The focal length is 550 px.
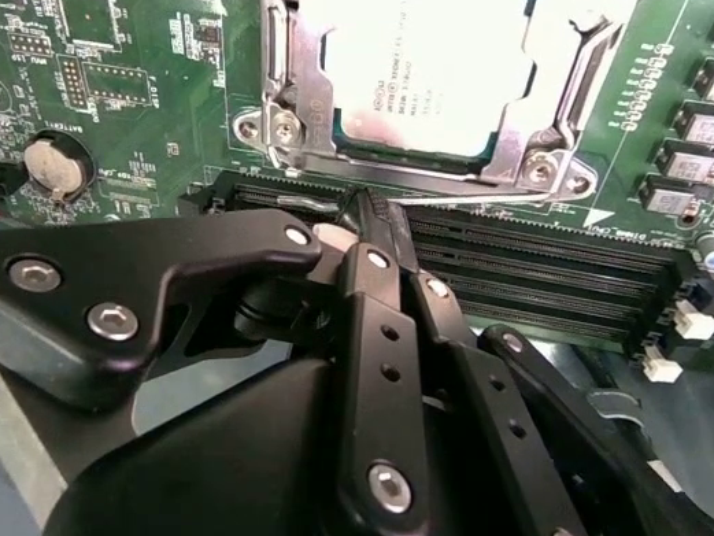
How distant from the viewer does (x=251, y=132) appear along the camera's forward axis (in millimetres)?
161

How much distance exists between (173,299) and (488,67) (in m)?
0.091

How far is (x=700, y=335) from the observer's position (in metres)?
0.157

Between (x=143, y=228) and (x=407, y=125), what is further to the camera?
(x=407, y=125)

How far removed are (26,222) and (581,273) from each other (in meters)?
0.199

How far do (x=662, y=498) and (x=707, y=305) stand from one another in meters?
0.077

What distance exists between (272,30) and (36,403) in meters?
0.102

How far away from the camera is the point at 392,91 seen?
0.136 m

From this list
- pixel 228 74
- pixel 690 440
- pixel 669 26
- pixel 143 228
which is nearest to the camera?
pixel 143 228

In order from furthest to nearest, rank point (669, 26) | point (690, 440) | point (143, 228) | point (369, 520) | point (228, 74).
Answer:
point (690, 440) > point (228, 74) > point (669, 26) > point (143, 228) > point (369, 520)

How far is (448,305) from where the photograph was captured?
127 mm

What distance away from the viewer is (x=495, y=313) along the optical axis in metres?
0.188

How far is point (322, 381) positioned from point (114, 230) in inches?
1.66

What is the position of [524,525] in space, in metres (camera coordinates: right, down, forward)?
(0.021, 0.033, 0.071)

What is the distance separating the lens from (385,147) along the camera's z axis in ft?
0.489

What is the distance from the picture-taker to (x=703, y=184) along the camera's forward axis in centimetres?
14.6

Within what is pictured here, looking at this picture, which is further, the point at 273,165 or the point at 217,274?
the point at 273,165

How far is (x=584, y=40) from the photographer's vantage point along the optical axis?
4.88 inches

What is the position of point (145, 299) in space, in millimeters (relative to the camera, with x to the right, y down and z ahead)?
(-31, 5, 79)

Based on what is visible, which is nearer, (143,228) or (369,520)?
(369,520)

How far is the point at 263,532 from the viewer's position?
61 mm

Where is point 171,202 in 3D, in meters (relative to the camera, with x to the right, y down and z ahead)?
(-0.063, -0.023, 0.183)

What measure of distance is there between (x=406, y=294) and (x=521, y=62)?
6.1cm
